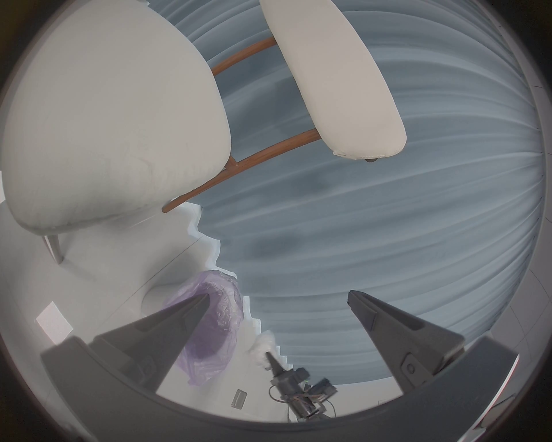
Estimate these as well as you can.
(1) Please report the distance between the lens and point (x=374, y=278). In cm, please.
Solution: 53 cm
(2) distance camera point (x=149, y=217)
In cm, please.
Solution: 45 cm
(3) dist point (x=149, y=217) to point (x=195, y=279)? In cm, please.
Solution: 36 cm
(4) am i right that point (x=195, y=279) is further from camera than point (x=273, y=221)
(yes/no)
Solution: No
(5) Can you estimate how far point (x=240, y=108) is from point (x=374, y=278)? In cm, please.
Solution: 80 cm
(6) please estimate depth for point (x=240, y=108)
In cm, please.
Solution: 39 cm
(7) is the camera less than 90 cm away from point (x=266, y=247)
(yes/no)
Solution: Yes
